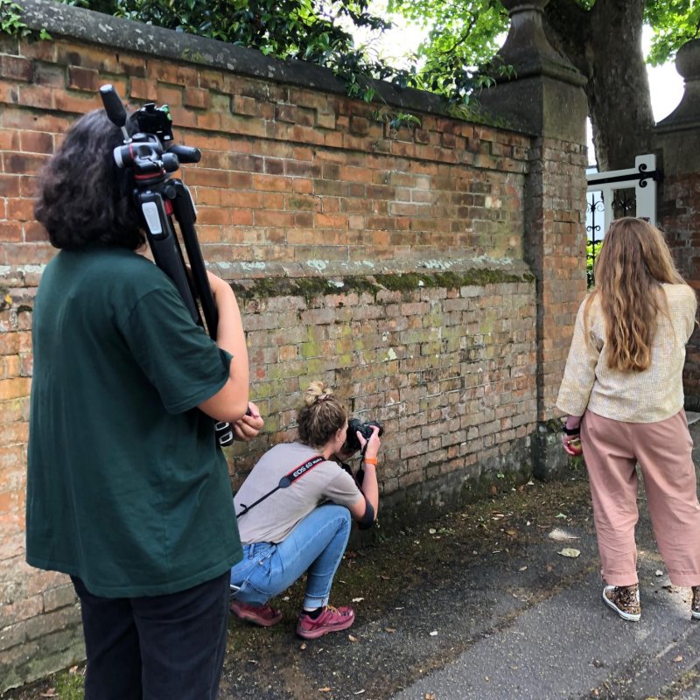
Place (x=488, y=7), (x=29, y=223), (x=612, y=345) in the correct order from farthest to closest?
(x=488, y=7), (x=612, y=345), (x=29, y=223)

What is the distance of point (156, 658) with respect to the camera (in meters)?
1.62

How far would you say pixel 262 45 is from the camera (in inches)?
150

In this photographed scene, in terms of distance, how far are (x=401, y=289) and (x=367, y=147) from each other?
0.84m

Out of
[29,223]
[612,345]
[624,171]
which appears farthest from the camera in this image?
[624,171]

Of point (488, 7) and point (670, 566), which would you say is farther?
point (488, 7)

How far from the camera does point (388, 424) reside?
14.0 ft

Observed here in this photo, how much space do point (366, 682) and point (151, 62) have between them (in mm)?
2760

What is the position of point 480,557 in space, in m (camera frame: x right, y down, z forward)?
(0.74, 1.17, 4.03)

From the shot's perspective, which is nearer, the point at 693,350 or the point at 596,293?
the point at 596,293

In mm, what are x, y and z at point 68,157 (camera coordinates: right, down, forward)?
(-601, -410, 1532)

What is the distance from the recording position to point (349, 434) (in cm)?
353

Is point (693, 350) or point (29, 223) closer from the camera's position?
point (29, 223)

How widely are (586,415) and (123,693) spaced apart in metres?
2.50

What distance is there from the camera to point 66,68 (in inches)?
113

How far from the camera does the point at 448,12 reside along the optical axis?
11.2 metres

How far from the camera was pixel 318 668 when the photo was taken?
9.59ft

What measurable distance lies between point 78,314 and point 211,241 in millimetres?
1935

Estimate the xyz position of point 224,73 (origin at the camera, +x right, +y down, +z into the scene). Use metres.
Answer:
(-0.60, -1.31, 3.41)

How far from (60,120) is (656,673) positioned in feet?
10.8

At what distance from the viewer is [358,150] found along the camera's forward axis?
4.09m

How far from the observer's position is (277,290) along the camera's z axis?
3594 millimetres

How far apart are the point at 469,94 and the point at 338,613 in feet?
10.8
